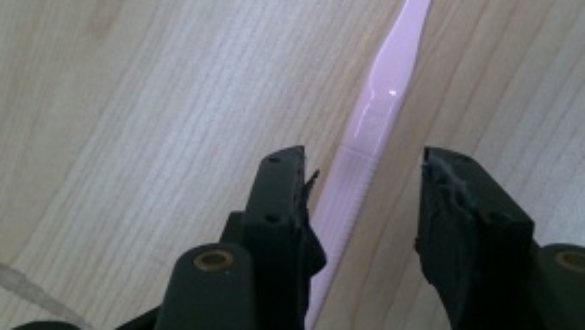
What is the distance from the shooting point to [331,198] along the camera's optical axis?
0.476 feet

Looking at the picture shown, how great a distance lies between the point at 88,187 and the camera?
15.3 cm

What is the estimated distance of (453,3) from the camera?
132mm

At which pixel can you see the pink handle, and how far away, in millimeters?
(379, 98), 138 millimeters

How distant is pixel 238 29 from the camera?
14.0 centimetres

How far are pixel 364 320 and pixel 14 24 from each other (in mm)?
142

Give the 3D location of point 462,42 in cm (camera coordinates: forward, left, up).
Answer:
(13.3, -4.9, 3.5)

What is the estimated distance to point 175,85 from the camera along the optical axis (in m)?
0.145

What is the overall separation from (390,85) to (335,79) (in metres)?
0.016

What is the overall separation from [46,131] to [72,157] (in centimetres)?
1.1

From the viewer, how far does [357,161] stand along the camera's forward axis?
0.142 meters

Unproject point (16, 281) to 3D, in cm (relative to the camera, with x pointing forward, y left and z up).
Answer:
(16.2, 9.3, -3.9)

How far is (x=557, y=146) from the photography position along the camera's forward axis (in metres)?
0.135

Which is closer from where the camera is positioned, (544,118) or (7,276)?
(544,118)

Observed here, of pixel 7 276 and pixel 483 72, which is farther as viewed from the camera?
pixel 7 276

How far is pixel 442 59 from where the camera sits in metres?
0.135

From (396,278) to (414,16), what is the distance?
0.261 feet
